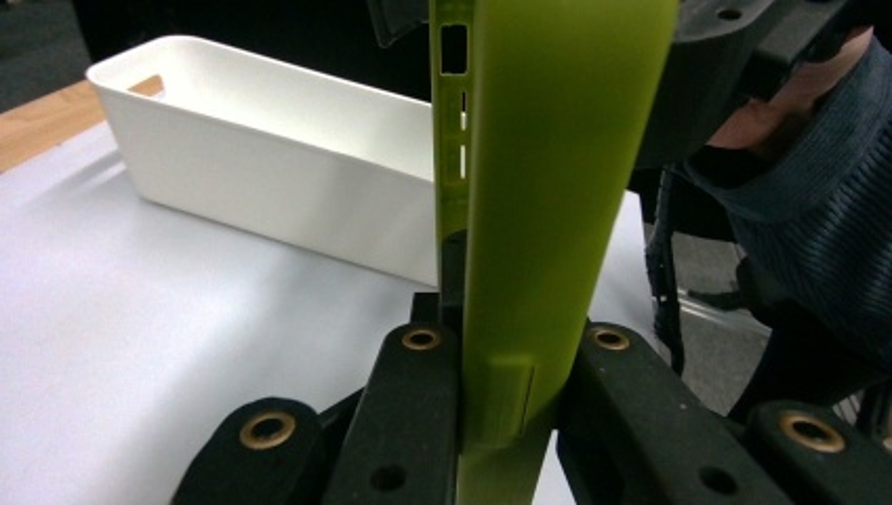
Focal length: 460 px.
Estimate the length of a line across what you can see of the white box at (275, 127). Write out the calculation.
Actual size: about 12.5 cm
Edges: (247, 227), (293, 65)
Apparent size = sqrt((293 - 247)^2 + (227 - 65)^2) = 168 px
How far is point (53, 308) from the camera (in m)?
0.263
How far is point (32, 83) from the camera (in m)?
1.516
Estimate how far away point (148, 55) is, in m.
0.320
